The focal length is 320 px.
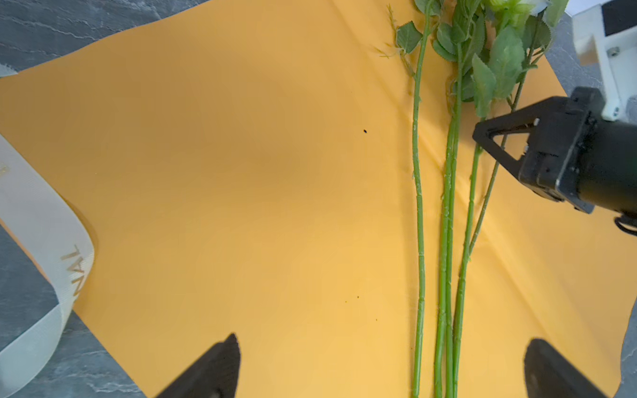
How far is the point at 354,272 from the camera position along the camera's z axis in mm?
274

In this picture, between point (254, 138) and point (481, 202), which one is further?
point (481, 202)

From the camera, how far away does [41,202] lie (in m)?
0.220

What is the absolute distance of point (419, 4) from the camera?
1.085ft

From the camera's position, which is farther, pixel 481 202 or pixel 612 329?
pixel 612 329

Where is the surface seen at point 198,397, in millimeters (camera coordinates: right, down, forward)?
(-27, 44, 85)

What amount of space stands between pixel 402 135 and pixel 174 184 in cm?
20.0

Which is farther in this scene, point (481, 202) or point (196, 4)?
point (481, 202)

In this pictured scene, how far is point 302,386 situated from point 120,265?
0.478ft

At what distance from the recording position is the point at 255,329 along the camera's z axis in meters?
0.246

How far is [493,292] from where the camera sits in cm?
31.6

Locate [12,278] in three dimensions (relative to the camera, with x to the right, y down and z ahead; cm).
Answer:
(-16.7, 4.0, 21.4)

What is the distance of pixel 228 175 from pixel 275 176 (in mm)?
35

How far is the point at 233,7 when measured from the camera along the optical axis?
0.274 metres

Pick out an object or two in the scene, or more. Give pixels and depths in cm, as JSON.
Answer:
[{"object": "pale printed ribbon", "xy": [12, 204], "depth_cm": 21.5}]

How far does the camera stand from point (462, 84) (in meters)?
0.324

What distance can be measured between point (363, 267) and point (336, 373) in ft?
0.256

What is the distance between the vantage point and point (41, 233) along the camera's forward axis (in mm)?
213
